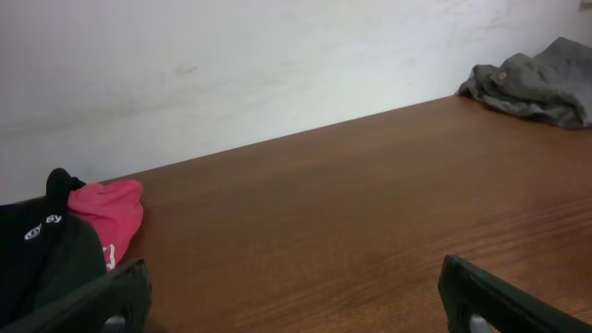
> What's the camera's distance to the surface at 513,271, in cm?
27.9
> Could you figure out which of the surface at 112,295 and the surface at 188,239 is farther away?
surface at 188,239
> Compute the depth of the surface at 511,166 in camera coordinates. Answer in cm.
42.2
